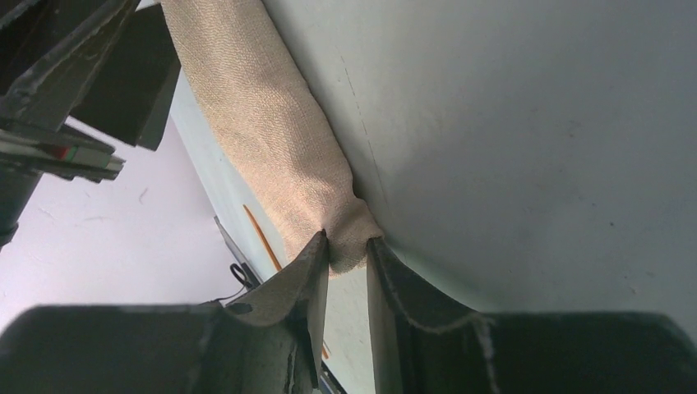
Question: Depth of the spot at x=147, y=107 from the viewer? (Unit: cm)
Answer: 18.6 centimetres

Question: How far from the camera would you say the spot at x=159, y=348 is? (Unit: cm)
Answer: 3.0 centimetres

Question: what's the real distance the spot at x=159, y=348 to the spot at x=495, y=112
(Unit: cm)
Answer: 7.4 centimetres

